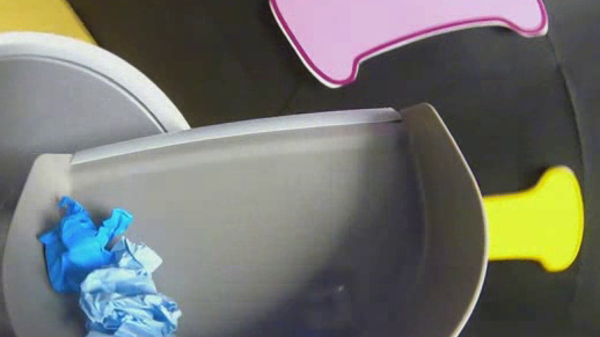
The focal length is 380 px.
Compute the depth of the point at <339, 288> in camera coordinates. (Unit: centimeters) ~15.2 centimeters
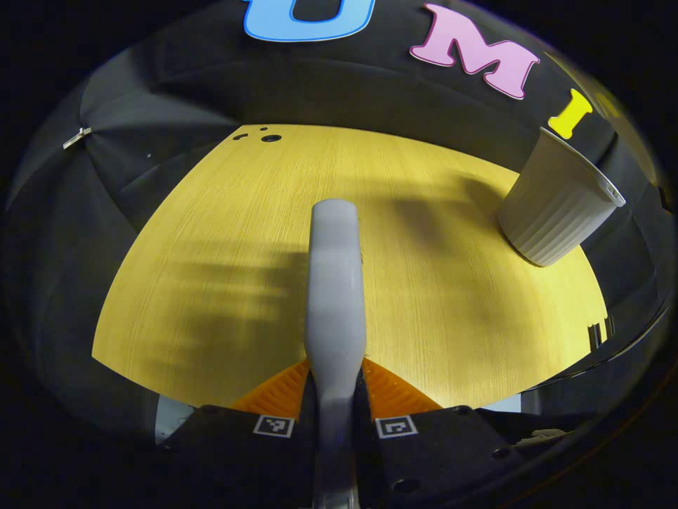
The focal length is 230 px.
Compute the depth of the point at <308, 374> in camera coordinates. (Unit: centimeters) ~11.2 centimeters
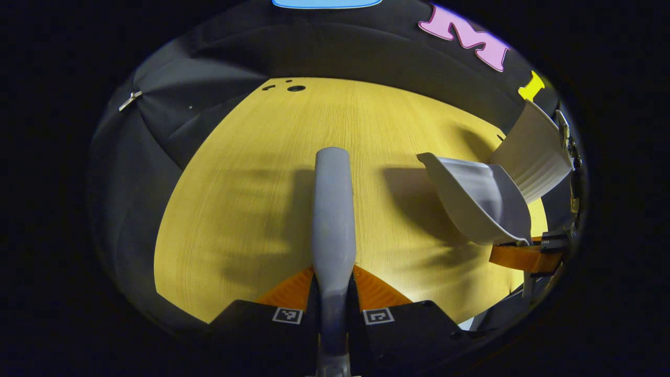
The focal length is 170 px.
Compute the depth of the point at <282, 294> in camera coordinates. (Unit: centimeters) ~8.6 centimeters
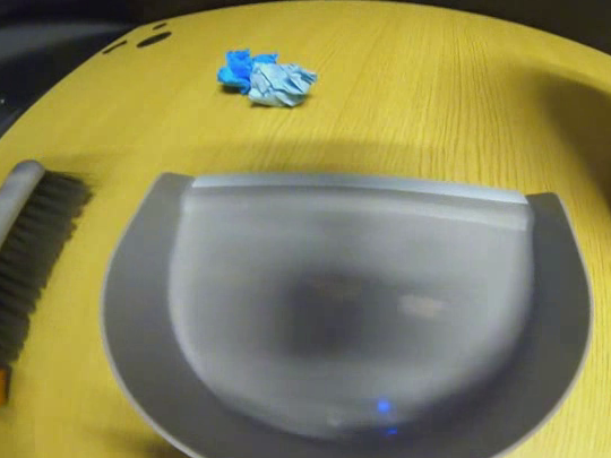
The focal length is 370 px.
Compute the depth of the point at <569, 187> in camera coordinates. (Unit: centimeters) ~17.9 centimeters
